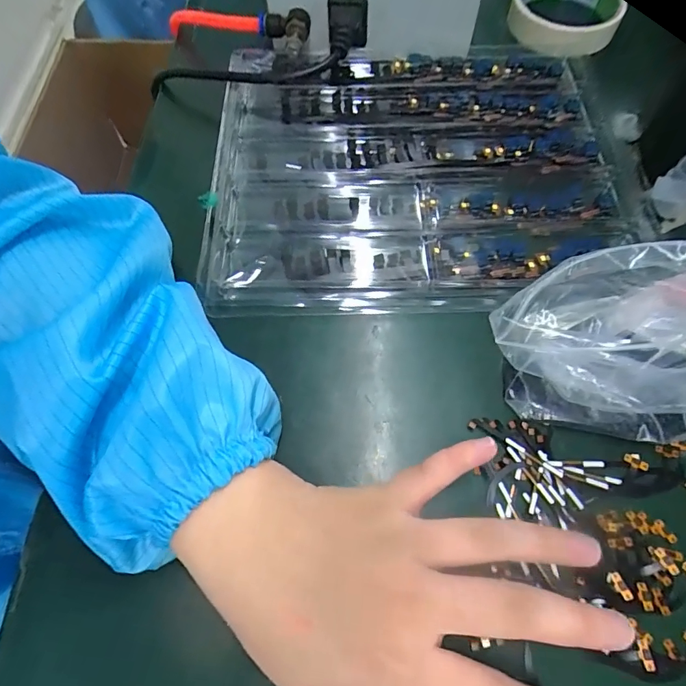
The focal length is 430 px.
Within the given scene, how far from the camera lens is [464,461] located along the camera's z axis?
178 mm

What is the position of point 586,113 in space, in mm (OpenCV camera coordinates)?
(172, -162, 301)

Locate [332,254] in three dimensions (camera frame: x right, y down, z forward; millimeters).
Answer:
(-6, -55, 266)

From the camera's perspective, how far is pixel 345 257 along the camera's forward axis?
0.874 feet

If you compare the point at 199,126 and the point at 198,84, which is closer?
the point at 198,84

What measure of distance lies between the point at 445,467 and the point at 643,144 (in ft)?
0.886

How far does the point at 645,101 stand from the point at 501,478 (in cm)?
28.8

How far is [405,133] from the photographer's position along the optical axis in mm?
294

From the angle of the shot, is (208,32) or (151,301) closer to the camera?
(151,301)

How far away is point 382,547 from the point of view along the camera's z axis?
0.169 m

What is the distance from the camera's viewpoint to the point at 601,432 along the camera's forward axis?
21.7cm

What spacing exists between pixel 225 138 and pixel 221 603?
278mm

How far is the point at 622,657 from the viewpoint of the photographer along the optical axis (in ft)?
0.603

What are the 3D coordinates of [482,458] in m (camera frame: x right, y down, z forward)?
(0.059, 0.049, 0.179)

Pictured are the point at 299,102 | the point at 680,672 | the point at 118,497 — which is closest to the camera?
the point at 118,497

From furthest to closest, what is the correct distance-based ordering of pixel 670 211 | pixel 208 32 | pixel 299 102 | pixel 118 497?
pixel 208 32 → pixel 299 102 → pixel 670 211 → pixel 118 497

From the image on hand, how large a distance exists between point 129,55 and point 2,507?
75.4cm

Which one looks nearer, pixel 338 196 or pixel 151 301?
pixel 151 301

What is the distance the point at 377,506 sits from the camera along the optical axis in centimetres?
17.9

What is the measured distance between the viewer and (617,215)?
0.914 feet

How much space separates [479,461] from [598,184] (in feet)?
0.699

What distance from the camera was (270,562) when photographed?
0.528ft

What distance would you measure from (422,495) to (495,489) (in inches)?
2.19
